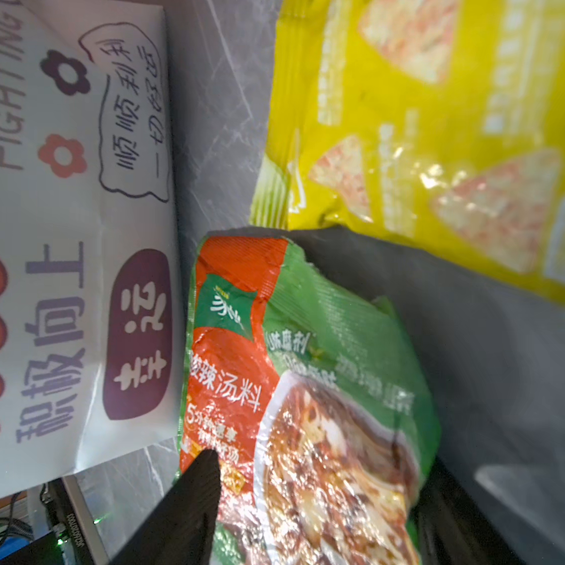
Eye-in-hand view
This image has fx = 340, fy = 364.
- If the yellow packet at [558, 133] were picked up and set down at the green packet at [307, 400], which way would it have moved across the image: left or right?
= left
- Going by the picture alone, is the yellow packet at [558, 133] up or down from the green packet at [307, 400]? One word.
= up
- In camera depth, does carrying the green packet at [307, 400] to the yellow packet at [558, 133] take it farther from the lens or closer to the lens?
= closer
